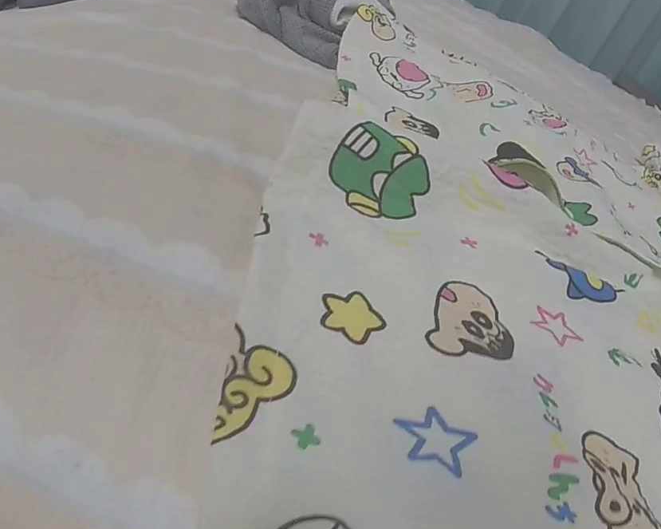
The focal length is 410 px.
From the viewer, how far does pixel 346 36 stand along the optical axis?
340 mm

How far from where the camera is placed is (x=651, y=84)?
145.7cm

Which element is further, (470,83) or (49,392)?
(470,83)

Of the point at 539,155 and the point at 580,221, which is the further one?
the point at 539,155

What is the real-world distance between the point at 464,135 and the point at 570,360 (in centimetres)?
16.7

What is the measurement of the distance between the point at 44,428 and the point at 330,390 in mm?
85

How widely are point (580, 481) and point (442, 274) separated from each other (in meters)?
0.099

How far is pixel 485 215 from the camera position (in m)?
0.200

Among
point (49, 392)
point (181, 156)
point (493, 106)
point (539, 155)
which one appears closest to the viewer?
point (49, 392)

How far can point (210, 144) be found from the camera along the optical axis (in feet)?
0.670

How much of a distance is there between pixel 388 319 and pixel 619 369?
12.2cm

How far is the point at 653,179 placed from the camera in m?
0.423

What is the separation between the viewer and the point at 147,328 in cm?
12.1

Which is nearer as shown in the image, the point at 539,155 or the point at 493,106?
the point at 539,155

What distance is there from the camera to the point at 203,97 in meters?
0.242

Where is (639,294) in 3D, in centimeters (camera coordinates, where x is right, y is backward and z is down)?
(17.8, -20.9, 0.9)

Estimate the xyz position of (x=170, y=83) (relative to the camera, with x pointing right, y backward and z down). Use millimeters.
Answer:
(-97, -247, -116)

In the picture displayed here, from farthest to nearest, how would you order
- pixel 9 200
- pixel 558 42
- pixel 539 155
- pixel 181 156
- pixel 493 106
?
pixel 558 42, pixel 493 106, pixel 539 155, pixel 181 156, pixel 9 200

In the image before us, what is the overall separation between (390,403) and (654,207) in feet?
1.223

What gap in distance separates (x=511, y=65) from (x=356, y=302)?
62.0 cm

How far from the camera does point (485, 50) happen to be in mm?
613

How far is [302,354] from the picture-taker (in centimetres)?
12.8

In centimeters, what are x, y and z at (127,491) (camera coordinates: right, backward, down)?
(-5.4, -8.9, 5.7)
